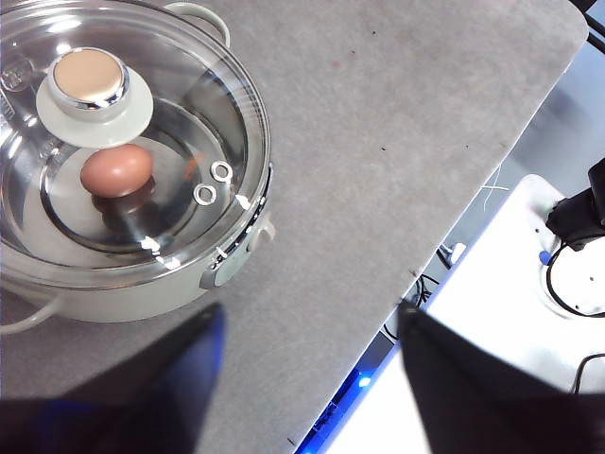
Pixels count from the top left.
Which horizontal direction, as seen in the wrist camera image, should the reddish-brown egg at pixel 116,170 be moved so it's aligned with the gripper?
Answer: right
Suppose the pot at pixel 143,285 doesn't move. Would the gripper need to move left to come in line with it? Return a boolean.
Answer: True
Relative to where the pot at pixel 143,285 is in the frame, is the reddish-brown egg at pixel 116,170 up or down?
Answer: up
